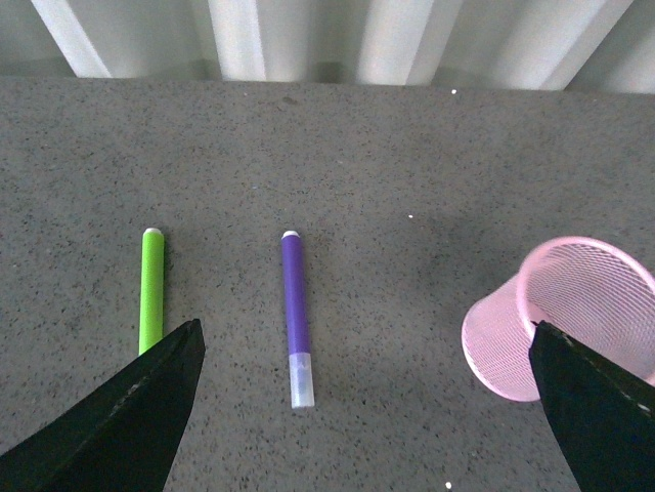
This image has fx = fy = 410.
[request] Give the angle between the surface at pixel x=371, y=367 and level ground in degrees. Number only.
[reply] 0
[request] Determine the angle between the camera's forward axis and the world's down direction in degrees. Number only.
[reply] 28
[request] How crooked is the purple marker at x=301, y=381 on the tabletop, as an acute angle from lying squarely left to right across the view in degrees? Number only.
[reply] 84
